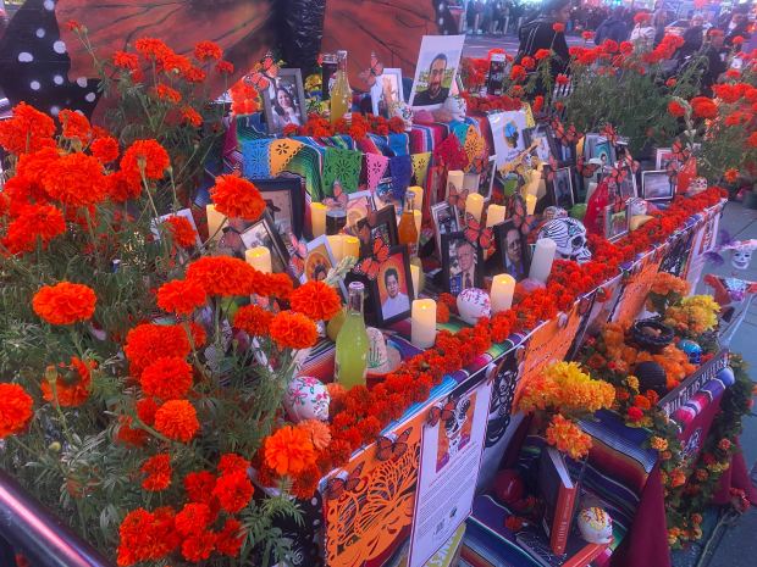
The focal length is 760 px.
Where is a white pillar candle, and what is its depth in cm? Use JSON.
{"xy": [424, 323], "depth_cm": 183.2}
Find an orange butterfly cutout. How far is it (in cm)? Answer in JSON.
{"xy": [374, 260], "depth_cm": 177.9}
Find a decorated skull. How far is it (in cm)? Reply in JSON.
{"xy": [567, 238], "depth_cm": 228.1}
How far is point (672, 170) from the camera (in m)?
2.92
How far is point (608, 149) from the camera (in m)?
3.06
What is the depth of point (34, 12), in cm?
209.0
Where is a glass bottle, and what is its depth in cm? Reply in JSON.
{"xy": [352, 342], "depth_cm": 164.0}
